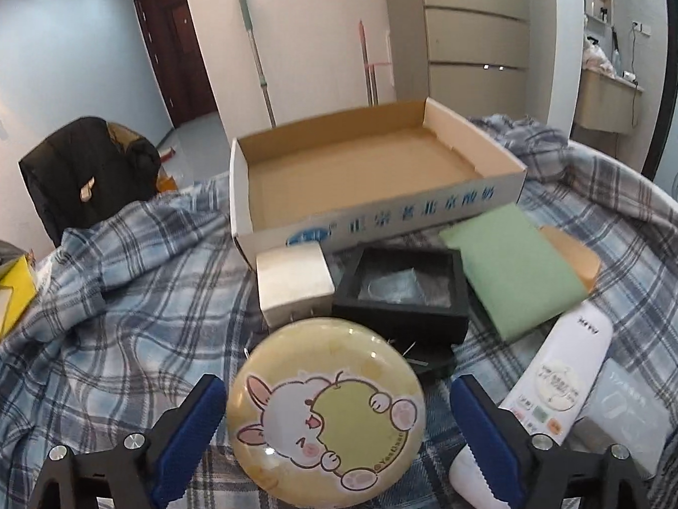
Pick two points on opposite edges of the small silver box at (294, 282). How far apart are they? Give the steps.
Real size ≈ 4.4 cm
Opposite edges: (259, 292), (329, 273)
Size in the image = √((329 - 259)² + (292 - 273)²) = 73 px
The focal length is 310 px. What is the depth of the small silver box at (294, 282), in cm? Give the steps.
Depth = focal length × real size / size in the image = 310 × 4.4 / 73 = 18.7 cm
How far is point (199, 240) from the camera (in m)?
0.266
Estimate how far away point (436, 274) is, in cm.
17.9
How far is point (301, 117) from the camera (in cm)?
141.2
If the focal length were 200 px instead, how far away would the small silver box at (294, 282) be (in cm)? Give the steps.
Depth = focal length × real size / size in the image = 200 × 4.4 / 73 = 12.1 cm
